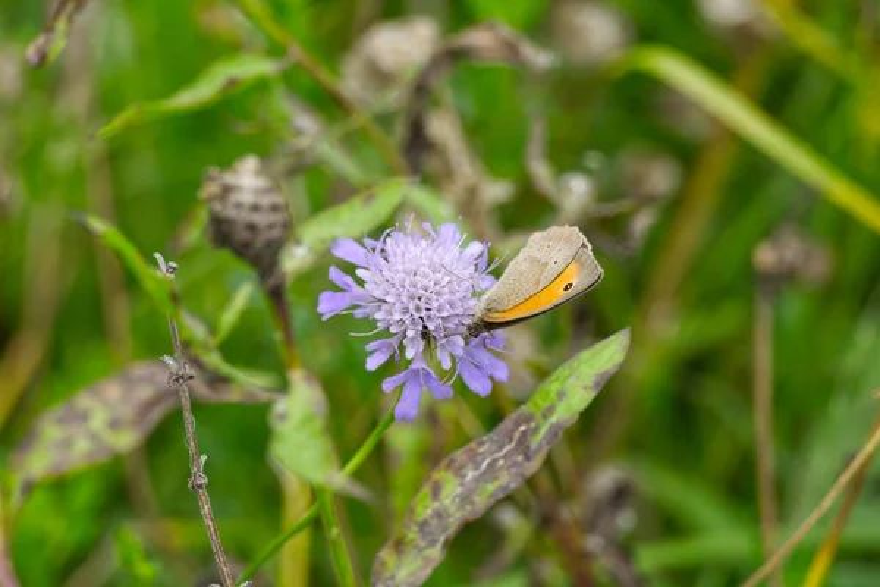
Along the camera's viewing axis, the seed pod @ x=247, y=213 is 26.1 centimeters out.
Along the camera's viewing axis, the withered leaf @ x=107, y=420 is 28.3 centimeters out.
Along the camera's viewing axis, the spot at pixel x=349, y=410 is 36.0 centimeters out.
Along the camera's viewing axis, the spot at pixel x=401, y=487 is 30.1 centimeters out.
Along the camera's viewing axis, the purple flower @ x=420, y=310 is 23.2 centimeters out.
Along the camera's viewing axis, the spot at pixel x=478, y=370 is 23.2 centimeters out.
